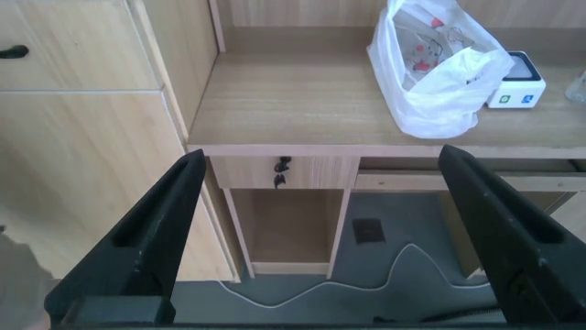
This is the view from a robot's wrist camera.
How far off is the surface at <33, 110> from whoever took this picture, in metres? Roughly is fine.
0.48 metres.

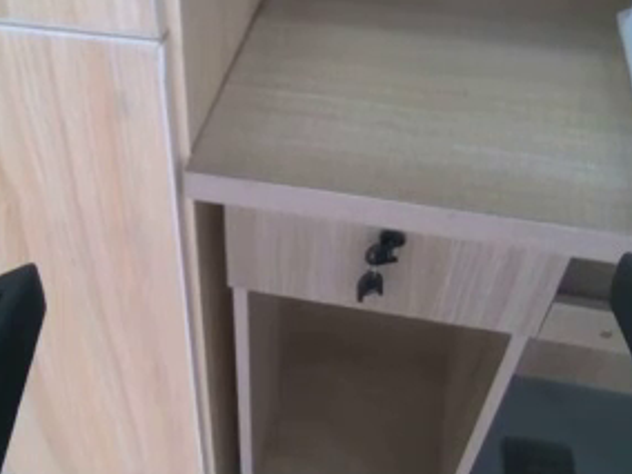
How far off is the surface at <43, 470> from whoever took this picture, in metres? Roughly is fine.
0.98 metres.

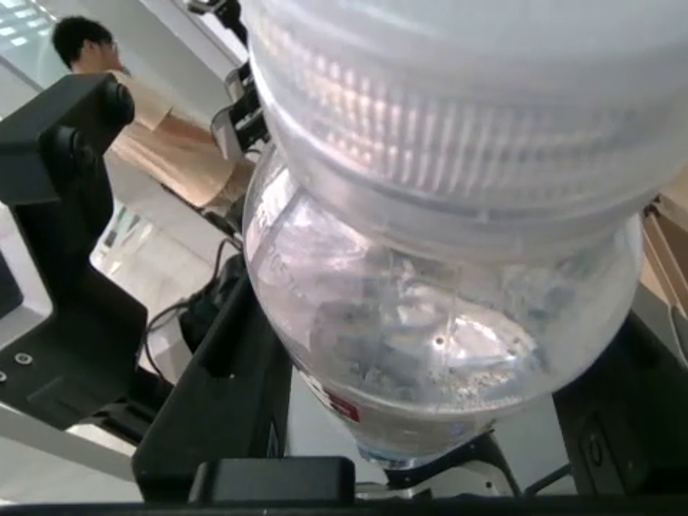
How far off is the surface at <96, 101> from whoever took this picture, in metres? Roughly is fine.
0.19 metres.

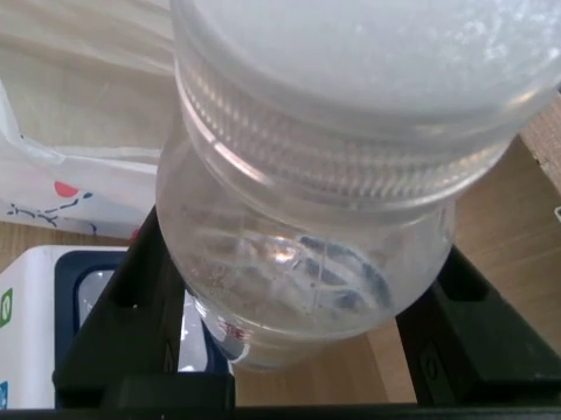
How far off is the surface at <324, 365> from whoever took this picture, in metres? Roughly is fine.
0.37 metres.

